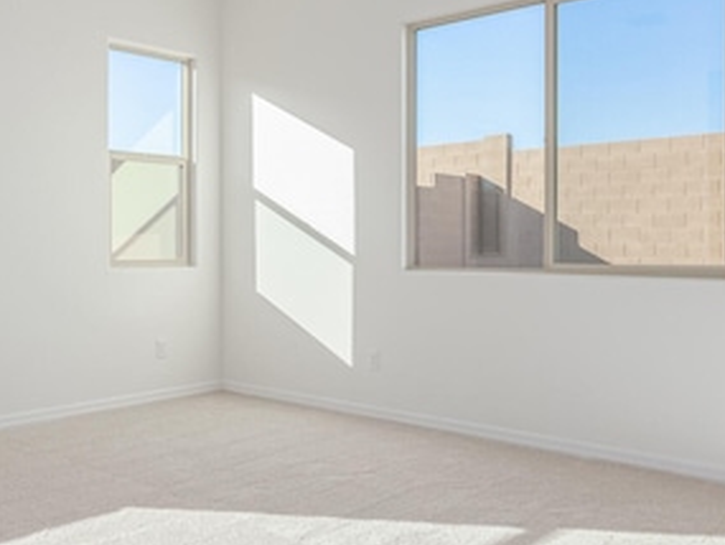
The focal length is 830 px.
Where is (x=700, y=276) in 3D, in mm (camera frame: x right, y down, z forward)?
(1495, 16, 3585)

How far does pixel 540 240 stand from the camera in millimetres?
4253

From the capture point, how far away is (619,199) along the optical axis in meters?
3.89

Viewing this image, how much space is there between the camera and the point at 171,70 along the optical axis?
18.6ft

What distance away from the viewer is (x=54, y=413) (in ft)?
16.4

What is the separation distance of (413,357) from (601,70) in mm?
1873

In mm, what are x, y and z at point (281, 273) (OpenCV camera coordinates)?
(-515, 4, 5452)

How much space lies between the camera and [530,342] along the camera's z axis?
4.19m

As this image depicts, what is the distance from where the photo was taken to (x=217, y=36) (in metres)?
5.78

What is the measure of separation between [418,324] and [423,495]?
144cm

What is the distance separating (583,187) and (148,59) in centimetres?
307

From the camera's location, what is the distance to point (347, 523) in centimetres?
309

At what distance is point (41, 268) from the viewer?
16.2 feet

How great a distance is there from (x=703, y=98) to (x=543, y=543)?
6.72 feet

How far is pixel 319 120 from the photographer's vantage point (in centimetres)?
517

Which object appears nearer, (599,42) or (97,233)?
(599,42)

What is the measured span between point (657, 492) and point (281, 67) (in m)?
3.46

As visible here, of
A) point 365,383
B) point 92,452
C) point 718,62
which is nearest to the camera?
point 718,62

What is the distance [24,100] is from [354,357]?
2.39 metres

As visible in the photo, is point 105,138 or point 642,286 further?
point 105,138

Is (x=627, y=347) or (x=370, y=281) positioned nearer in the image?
(x=627, y=347)

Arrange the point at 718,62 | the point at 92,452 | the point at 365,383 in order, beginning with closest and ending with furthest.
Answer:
the point at 718,62 < the point at 92,452 < the point at 365,383

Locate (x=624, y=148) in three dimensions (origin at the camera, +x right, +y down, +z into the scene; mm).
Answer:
(1248, -587, 3868)
